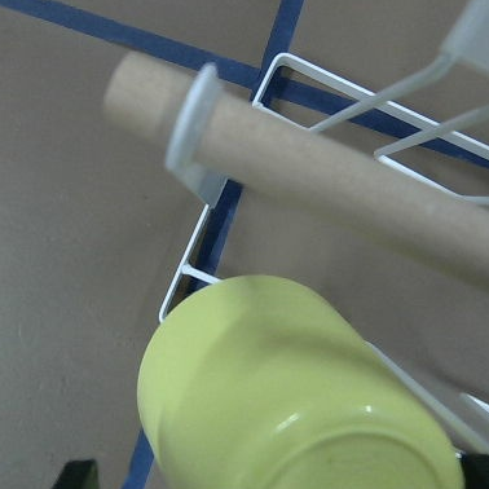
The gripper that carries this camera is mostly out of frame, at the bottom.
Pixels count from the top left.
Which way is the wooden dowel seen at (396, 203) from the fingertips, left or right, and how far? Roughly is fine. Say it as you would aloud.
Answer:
Right: seventeen millimetres
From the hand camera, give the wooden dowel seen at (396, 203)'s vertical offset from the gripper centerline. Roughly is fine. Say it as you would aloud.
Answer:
Up: seventy-two millimetres
